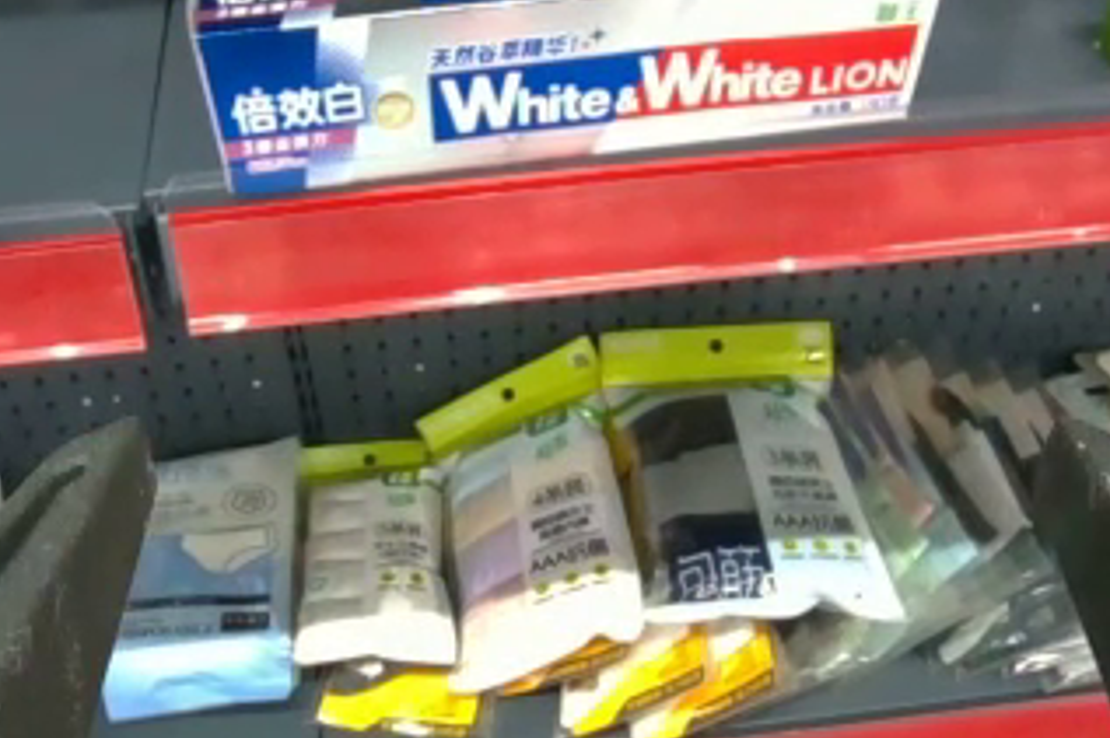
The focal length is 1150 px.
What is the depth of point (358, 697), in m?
0.708
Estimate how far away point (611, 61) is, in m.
0.349
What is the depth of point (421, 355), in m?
0.794
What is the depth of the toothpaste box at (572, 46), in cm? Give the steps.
Physical size ≈ 22.4 cm
Edges: (208, 86), (936, 8)
Apparent size = √((936 − 208)² + (86 − 8)²) = 732 px
Depth = focal length × physical size ÷ apparent size = 1150 × 22.4 ÷ 732 = 35.2 cm
